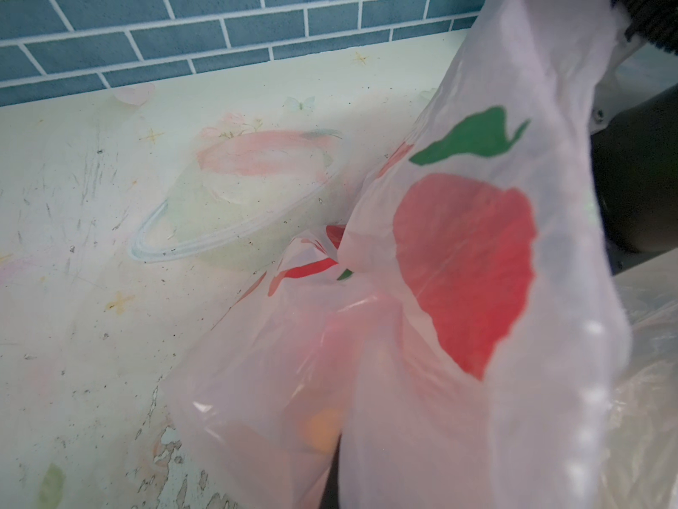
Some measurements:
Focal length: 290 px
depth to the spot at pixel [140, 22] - 421 mm
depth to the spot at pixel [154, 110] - 411 mm
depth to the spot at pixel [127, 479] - 204 mm
